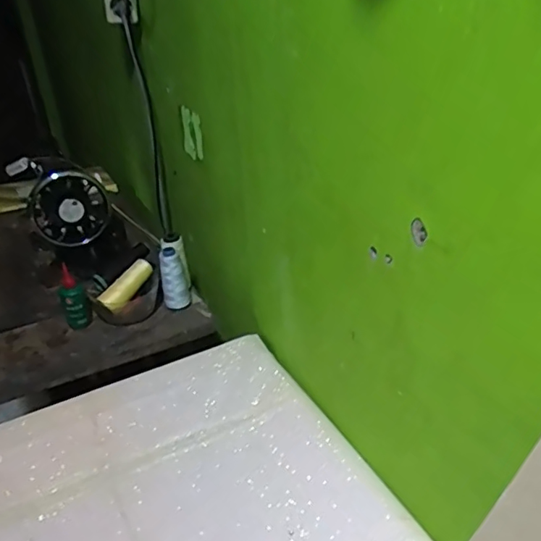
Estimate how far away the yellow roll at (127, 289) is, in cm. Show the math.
Edge pixels: (104, 307), (151, 264)
True size: about 11.3 cm
Size in the image = sqrt((151 - 104)^2 + (307 - 264)^2) = 64 px
Focal length: about 550 px
Distance = focal length * true size / size in the image = 550 * 11.3 / 64 = 97.1 cm
